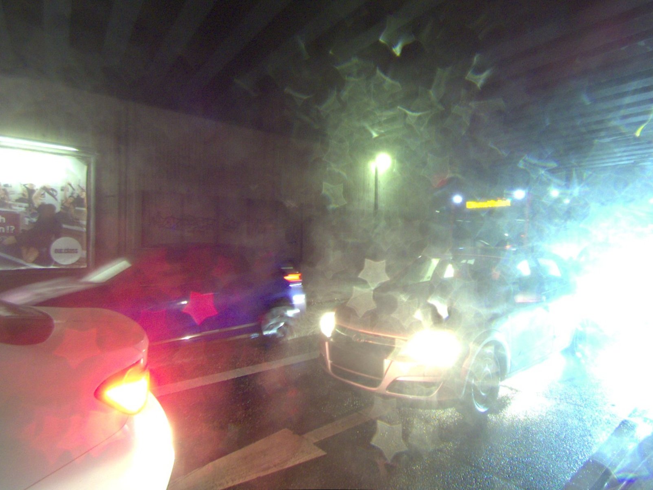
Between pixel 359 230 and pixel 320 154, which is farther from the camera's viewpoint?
pixel 359 230

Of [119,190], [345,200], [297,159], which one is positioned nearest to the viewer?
[119,190]

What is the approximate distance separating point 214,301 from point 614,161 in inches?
836

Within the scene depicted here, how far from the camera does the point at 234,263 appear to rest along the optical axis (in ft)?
18.4

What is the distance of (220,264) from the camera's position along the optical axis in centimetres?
547

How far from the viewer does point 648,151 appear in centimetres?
1698

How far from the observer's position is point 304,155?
554 inches

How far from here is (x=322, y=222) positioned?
1469 cm

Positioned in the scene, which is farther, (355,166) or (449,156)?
(449,156)

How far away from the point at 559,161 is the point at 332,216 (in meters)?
12.8

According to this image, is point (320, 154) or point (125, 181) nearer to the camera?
point (125, 181)

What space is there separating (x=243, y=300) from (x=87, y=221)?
6166 millimetres

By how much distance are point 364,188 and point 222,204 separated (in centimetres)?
631

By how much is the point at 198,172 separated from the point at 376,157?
307 inches

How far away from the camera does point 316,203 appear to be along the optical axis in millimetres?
14462

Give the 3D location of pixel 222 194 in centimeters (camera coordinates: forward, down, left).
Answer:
(1204, -146, 309)

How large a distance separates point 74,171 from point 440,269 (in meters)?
8.58

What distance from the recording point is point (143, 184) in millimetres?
10545

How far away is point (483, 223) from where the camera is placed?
14065 mm

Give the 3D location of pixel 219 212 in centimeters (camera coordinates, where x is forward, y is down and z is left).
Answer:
(1198, -94, 316)

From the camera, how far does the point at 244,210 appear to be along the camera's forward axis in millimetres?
12542

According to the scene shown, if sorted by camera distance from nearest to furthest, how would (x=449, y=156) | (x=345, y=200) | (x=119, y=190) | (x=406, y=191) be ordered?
(x=119, y=190), (x=345, y=200), (x=406, y=191), (x=449, y=156)

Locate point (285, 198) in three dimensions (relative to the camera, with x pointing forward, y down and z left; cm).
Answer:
(1359, -151, 138)
